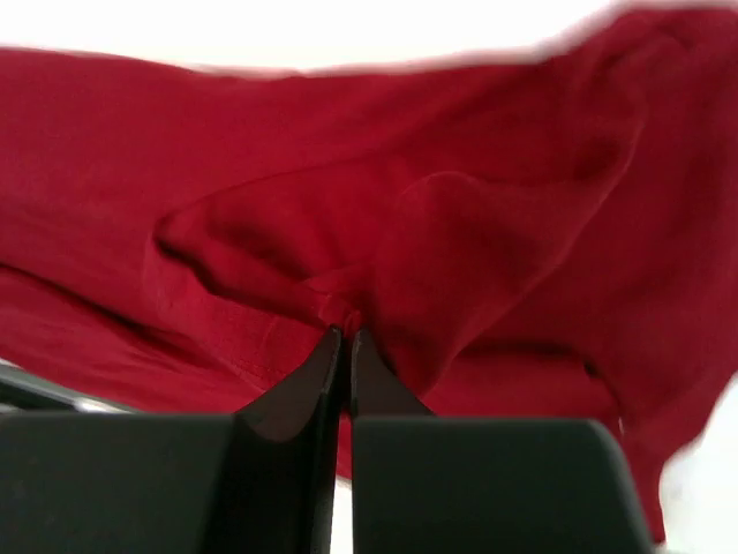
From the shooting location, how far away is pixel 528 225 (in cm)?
16.5

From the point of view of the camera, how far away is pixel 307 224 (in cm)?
20.3

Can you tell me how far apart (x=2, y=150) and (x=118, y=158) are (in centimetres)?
6.8

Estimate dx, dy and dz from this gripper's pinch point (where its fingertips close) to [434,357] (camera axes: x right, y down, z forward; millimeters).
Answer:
(31, 11, 20)

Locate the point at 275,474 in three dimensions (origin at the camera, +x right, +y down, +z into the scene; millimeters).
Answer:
(-10, 20, 47)

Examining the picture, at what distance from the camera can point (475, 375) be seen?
210 millimetres

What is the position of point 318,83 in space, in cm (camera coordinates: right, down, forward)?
(-2.0, -7.9, 17.7)

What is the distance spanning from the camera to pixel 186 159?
8.19 inches

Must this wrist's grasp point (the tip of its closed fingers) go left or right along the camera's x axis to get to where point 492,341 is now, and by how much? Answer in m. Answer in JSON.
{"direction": "right", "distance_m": 0.062}

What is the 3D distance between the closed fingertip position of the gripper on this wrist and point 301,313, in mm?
65

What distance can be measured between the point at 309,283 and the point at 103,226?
123 millimetres

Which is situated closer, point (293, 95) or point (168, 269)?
point (293, 95)

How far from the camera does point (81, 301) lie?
0.288 metres

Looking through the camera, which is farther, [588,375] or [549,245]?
[588,375]

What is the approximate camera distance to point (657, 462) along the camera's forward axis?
0.216 metres

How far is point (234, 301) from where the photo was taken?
0.216 m

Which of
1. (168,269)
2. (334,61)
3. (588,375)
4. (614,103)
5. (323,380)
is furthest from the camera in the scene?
(168,269)

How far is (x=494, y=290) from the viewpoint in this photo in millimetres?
174

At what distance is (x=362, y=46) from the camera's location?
0.167 meters

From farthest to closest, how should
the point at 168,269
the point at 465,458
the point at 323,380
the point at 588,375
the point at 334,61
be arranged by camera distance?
the point at 168,269
the point at 588,375
the point at 334,61
the point at 323,380
the point at 465,458

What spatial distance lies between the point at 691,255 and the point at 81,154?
0.274 metres

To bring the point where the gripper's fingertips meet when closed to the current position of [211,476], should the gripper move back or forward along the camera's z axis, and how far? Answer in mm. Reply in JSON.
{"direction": "back", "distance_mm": 118}

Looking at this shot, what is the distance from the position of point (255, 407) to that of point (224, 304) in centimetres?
14.5

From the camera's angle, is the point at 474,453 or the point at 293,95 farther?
the point at 293,95

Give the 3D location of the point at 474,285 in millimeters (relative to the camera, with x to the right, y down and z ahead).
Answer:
(40, 1, 171)

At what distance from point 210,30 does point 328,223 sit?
0.297 feet

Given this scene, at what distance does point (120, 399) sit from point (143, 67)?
0.242 metres
